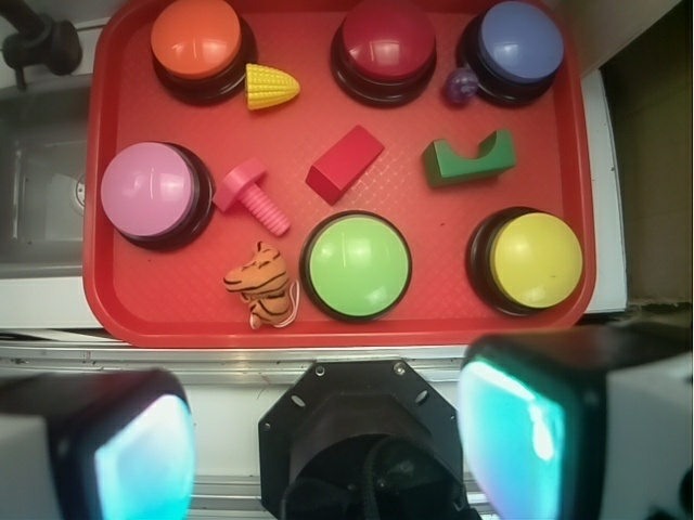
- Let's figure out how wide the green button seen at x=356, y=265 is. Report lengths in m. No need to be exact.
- It's about 0.08 m across.
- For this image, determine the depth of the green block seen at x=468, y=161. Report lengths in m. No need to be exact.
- Roughly 0.26 m.
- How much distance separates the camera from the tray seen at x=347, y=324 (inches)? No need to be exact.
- Looks like 11 in.
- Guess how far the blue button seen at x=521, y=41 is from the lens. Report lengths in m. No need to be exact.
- Approximately 0.26 m.
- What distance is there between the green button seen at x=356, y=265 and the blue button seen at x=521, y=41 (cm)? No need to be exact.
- 22 cm or so.
